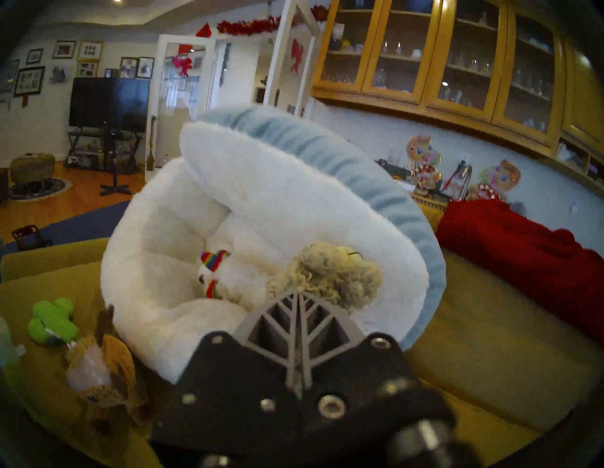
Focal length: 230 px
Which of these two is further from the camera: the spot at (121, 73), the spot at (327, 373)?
the spot at (121, 73)
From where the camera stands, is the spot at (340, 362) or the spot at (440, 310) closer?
the spot at (340, 362)
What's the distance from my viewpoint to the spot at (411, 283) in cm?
around 18.5cm
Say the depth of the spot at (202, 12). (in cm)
around 232.6cm
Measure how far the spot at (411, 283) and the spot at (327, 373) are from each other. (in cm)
around 15.0cm
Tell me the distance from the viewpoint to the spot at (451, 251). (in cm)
around 44.0cm
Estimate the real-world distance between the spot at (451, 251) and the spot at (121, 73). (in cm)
around 513.3cm
